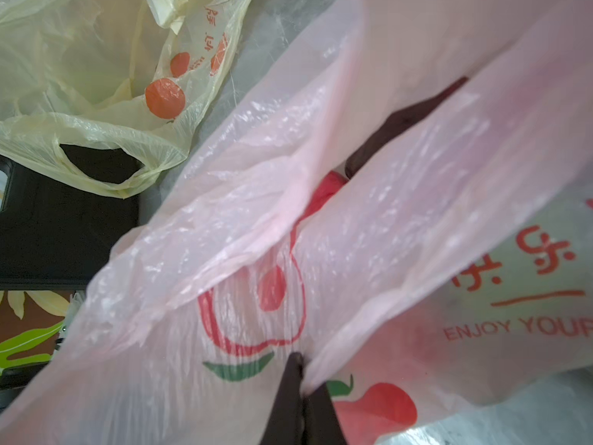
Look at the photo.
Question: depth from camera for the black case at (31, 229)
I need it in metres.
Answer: That's 0.336 m.

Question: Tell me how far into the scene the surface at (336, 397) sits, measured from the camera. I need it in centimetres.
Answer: Looks like 10.8 cm.

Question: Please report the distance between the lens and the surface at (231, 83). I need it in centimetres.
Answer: Depth: 35.8 cm.

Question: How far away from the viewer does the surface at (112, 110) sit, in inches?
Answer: Close to 14.4 in.

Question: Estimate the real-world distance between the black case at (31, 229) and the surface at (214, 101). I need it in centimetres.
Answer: About 28.2 cm.

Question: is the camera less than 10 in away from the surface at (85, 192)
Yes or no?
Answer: No.

